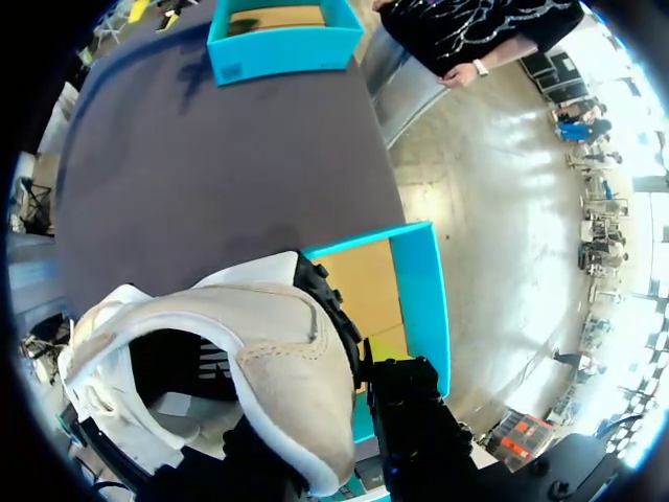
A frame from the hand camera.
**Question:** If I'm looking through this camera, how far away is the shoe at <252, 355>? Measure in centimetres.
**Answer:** It's about 5.8 centimetres away.

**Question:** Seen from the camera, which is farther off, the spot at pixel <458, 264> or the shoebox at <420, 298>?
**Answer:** The spot at pixel <458, 264> is deeper.

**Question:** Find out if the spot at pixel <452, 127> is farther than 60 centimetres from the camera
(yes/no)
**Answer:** Yes

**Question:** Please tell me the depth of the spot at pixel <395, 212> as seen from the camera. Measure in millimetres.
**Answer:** Maybe 453 millimetres.

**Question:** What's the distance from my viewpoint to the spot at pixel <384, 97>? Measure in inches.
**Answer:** Depth: 26.6 inches.

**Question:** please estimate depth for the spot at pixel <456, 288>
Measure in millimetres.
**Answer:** It's about 1563 millimetres away.

